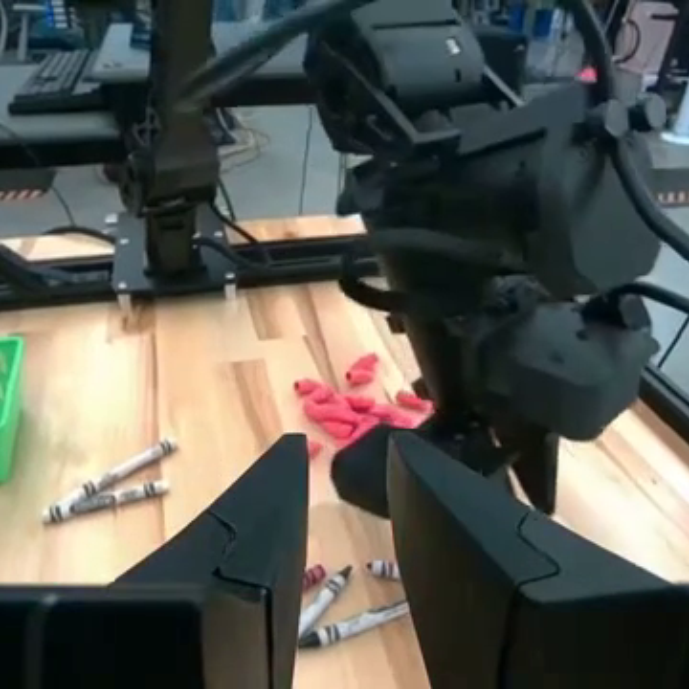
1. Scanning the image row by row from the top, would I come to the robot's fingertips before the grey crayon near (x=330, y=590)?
yes
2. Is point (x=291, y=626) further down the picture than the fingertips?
yes
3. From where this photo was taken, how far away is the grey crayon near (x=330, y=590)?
351 millimeters
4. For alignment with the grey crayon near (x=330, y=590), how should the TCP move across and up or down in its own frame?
right 10 millimeters, down 196 millimeters
